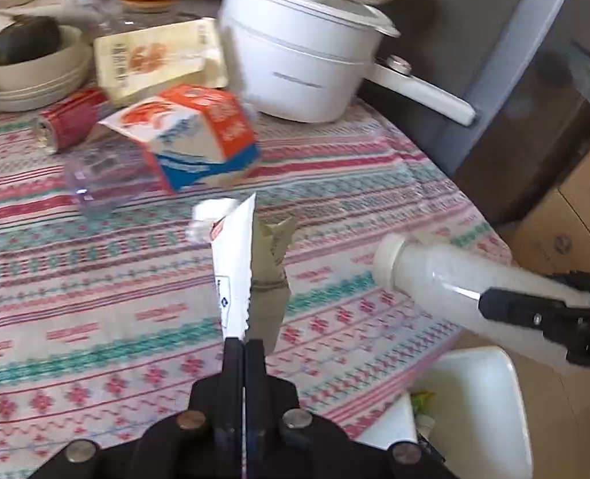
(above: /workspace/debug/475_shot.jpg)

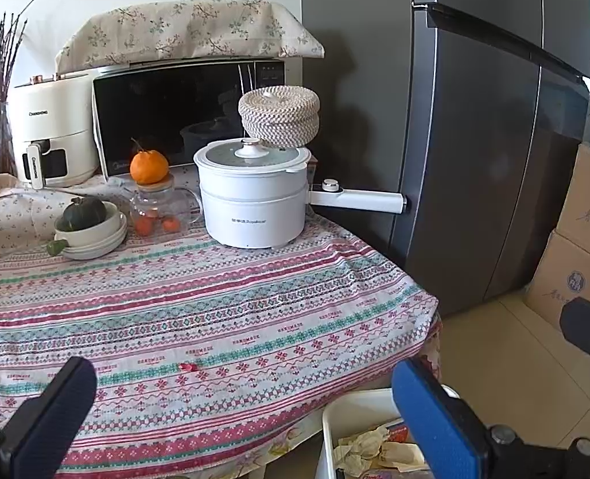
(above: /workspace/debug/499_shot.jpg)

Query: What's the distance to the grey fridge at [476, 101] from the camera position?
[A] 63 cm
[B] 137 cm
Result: [A] 63 cm
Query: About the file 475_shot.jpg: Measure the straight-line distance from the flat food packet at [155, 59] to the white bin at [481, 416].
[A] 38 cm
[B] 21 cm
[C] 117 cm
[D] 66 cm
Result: [D] 66 cm
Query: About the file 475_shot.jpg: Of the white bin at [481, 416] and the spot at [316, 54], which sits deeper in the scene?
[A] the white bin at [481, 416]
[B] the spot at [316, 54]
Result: [A] the white bin at [481, 416]
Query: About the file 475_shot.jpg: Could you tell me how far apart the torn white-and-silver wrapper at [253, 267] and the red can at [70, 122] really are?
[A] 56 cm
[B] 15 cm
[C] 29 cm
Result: [C] 29 cm
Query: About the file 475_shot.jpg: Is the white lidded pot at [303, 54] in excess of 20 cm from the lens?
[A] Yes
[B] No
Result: [A] Yes
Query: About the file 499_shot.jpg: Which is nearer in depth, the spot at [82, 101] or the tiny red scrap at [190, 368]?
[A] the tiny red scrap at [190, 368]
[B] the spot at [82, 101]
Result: [A] the tiny red scrap at [190, 368]
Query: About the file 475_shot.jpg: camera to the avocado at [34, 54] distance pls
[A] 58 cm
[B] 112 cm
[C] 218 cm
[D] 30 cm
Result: [D] 30 cm
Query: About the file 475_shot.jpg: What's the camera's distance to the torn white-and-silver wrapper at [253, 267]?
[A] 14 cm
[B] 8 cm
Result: [A] 14 cm
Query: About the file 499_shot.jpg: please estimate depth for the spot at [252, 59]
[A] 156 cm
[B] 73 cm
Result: [B] 73 cm
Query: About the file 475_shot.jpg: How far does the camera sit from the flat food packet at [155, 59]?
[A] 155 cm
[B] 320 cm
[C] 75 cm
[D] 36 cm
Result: [D] 36 cm
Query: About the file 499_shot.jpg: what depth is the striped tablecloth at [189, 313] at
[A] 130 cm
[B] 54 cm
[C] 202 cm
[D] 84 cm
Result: [B] 54 cm
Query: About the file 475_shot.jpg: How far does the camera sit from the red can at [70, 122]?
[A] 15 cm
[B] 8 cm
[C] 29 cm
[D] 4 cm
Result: [C] 29 cm
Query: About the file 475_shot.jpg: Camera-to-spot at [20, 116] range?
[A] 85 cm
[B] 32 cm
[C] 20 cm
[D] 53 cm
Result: [B] 32 cm
